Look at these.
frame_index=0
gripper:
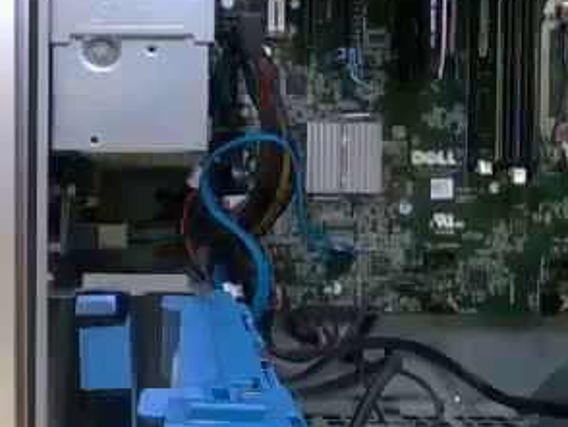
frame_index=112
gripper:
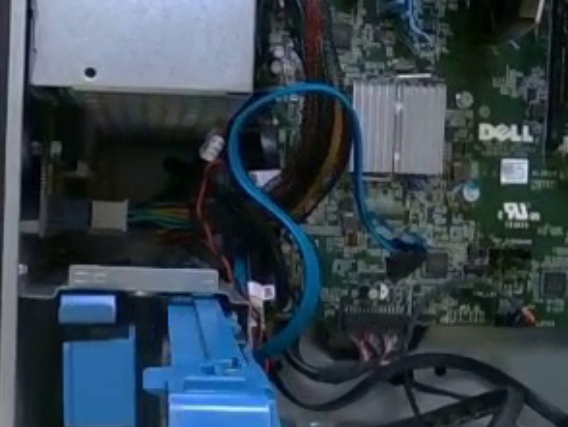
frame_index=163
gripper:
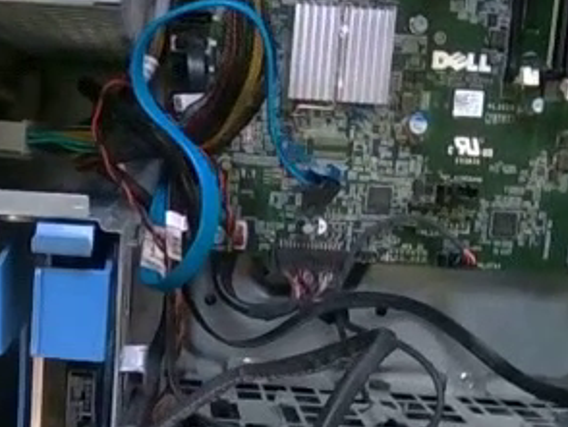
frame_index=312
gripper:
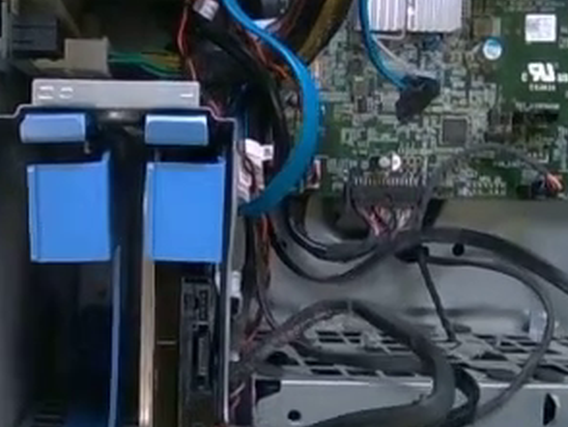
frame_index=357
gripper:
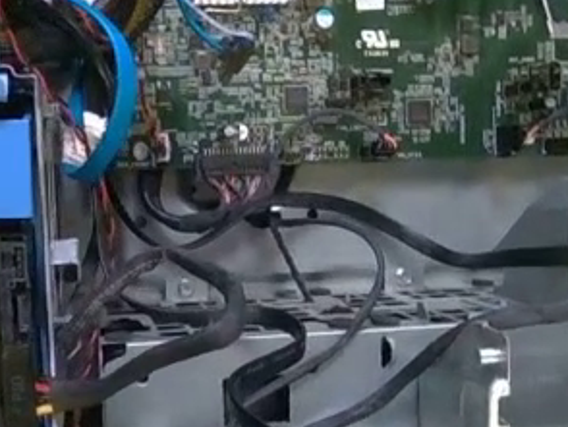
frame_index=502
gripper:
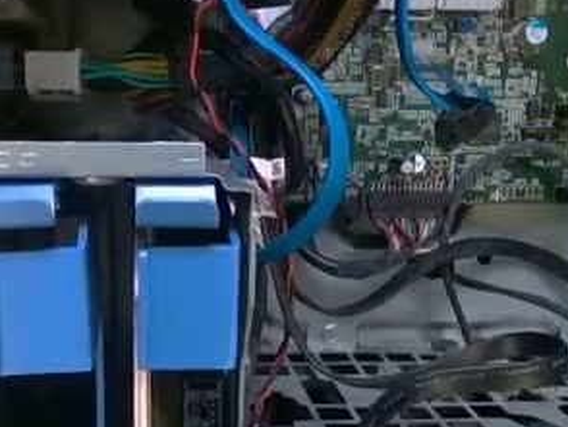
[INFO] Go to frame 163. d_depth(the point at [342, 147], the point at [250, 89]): 0.07 m
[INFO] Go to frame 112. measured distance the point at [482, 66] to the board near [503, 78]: 0.01 m
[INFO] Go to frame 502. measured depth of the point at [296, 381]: 0.28 m
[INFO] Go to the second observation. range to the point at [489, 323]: 0.38 m
